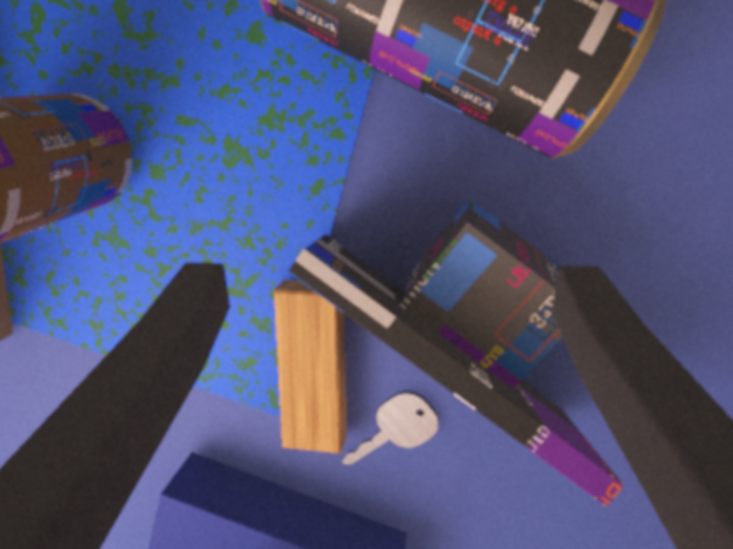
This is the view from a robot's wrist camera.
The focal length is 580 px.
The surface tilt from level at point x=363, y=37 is 48°.
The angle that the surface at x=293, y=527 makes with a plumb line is 0°.
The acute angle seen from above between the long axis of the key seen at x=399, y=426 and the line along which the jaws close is 41°.
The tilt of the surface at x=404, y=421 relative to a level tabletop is 0°.
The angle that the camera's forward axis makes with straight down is 22°.
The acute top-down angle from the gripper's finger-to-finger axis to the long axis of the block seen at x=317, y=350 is 90°.
